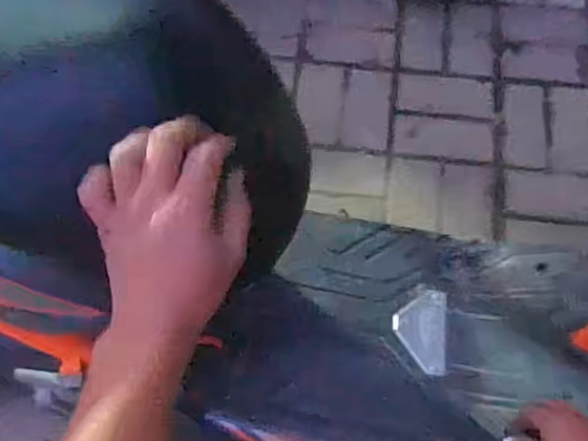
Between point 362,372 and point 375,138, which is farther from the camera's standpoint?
point 375,138

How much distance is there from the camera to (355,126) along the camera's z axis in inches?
45.59

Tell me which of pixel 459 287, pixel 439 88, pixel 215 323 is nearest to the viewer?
pixel 215 323

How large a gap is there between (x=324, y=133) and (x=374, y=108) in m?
0.118

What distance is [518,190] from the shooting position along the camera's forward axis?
43.34 inches

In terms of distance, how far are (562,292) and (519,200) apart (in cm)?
40.0

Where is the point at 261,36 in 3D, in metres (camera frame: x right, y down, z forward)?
(-0.064, -0.370, 1.227)

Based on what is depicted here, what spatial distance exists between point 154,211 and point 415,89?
3.054ft

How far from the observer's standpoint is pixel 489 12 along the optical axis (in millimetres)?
1236

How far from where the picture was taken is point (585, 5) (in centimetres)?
126.0

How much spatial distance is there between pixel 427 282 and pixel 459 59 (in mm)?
642

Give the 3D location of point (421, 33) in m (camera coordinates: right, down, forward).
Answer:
(0.262, -0.385, 1.249)

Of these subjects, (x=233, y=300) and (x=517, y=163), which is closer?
(x=233, y=300)

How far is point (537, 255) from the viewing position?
0.762 metres

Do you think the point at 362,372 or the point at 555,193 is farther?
the point at 555,193

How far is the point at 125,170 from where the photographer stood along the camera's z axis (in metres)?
0.368

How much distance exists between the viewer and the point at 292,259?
28.52 inches

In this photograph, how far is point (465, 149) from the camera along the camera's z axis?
3.726 ft

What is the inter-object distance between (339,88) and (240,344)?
0.671m

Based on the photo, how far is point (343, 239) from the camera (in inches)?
29.54

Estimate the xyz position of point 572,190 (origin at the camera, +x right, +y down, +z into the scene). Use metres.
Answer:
(0.499, -0.054, 1.083)

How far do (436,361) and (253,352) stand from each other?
205 mm

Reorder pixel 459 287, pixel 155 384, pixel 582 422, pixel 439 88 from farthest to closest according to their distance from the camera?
pixel 439 88 → pixel 459 287 → pixel 582 422 → pixel 155 384
